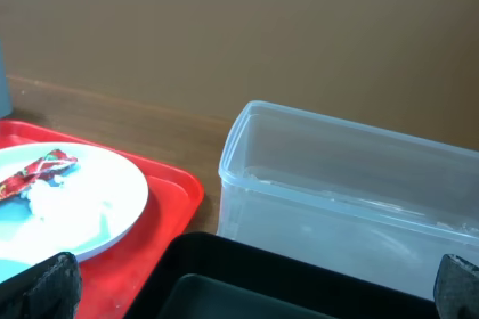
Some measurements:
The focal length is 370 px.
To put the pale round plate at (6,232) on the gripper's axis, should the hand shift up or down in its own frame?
down
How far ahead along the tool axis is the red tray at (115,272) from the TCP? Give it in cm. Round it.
16cm
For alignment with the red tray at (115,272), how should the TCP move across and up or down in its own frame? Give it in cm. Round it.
left by 12cm and down by 16cm
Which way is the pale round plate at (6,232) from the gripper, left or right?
left
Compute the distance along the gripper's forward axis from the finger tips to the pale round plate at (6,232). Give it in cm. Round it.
18cm
